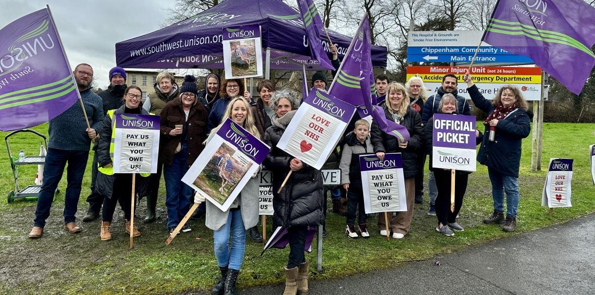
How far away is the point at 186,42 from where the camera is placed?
581 cm

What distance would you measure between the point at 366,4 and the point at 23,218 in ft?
90.5

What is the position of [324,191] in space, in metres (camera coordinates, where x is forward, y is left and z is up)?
(5.02, -0.33, -0.54)

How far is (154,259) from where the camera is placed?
14.6 feet

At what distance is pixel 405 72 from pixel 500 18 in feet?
78.0

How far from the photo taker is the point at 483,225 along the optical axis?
233 inches

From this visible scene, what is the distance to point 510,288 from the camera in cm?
385

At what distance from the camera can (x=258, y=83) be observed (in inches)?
220

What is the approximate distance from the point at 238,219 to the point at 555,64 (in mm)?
4165

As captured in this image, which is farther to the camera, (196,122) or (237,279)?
(196,122)

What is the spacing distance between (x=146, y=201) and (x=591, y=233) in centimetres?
684

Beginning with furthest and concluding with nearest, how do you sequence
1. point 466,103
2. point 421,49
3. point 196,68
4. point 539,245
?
1. point 421,49
2. point 196,68
3. point 466,103
4. point 539,245

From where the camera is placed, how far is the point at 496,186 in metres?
5.90

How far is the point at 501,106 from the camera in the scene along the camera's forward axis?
5.71 m

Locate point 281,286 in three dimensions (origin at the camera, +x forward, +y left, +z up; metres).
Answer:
(3.87, 0.15, -1.32)

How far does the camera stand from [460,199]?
5512 millimetres

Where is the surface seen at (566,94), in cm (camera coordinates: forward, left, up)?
(2870, -1883, 371)

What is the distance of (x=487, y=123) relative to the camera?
5.61 m

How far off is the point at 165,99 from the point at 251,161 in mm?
2970

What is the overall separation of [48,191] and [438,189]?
5.06 metres

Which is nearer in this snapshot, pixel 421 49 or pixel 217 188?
pixel 217 188

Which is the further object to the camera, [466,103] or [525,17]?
[466,103]

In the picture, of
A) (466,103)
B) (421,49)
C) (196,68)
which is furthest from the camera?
(421,49)
